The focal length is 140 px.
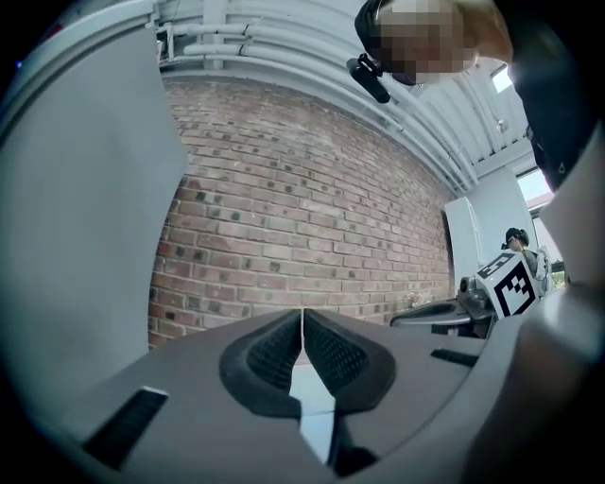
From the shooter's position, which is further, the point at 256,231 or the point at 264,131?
the point at 264,131

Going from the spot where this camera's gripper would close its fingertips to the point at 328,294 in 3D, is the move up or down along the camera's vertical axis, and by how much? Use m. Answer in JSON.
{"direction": "down", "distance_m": 0.192}

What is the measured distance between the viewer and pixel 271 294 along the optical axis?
541mm

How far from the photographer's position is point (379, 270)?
0.760m

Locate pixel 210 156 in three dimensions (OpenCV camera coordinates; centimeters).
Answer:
(-45.2, -41.3, 57.1)

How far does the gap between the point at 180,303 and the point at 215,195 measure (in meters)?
0.463

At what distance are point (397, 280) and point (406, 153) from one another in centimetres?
151.8

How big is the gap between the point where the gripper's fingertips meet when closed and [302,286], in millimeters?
501

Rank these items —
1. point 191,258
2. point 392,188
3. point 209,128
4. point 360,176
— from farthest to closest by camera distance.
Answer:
point 392,188, point 360,176, point 209,128, point 191,258

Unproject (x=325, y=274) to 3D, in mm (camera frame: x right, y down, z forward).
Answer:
(105, 156, 638)

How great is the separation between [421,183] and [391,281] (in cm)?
126.4

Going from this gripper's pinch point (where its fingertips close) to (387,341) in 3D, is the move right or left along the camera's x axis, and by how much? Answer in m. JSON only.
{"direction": "right", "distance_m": 0.031}

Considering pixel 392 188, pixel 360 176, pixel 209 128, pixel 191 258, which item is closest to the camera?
pixel 191 258

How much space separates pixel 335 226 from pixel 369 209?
0.990 feet

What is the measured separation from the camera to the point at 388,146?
1.175m

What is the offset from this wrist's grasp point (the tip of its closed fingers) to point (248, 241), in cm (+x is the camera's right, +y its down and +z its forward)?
(-22.7, -5.0, 44.5)

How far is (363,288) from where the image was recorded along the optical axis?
2.283ft

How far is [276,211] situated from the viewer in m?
0.623

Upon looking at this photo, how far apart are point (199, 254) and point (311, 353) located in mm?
563

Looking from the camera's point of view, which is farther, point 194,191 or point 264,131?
point 264,131

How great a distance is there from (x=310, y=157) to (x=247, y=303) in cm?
81.9

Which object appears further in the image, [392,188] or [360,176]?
[392,188]

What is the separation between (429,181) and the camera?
4.617ft

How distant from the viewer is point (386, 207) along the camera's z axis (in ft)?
2.968

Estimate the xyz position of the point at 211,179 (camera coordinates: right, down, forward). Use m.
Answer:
(-0.413, -0.278, 0.554)

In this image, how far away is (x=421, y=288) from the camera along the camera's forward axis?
89.1cm

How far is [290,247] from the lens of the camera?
610mm
